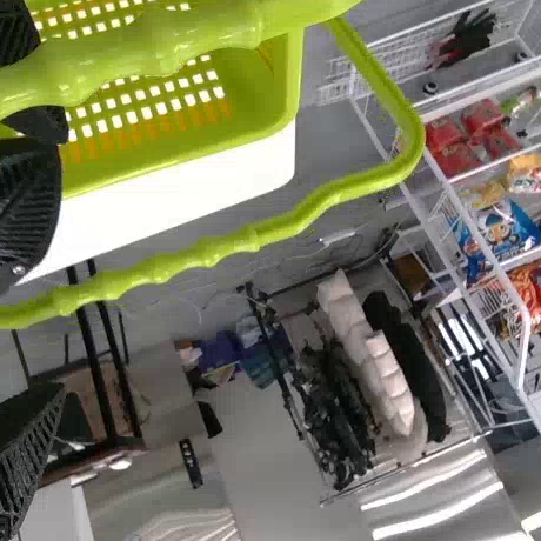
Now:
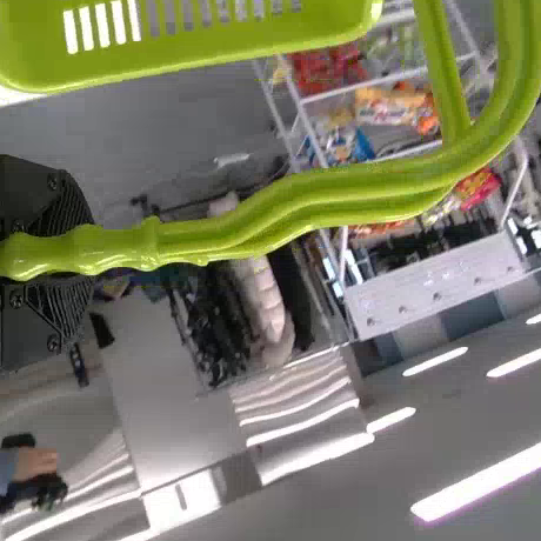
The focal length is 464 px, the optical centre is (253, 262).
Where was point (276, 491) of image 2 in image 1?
out of view
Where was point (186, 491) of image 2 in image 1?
out of view
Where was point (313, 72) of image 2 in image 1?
[451, 144]
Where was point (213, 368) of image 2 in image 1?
[337, 468]
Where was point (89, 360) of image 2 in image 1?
[202, 458]
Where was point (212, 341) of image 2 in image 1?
[334, 438]
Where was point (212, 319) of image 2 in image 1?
[332, 412]
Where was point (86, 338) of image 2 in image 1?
[197, 432]
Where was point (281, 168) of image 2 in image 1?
[389, 240]
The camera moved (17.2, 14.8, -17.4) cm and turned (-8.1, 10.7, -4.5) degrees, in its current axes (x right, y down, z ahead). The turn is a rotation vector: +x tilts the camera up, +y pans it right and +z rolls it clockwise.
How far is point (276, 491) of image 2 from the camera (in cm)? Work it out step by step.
In image 1: out of view, so can't triangulate
Estimated depth ≈ 393.4 cm
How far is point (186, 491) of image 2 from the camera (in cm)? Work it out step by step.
In image 1: out of view, so can't triangulate
Estimated depth ≈ 361.6 cm
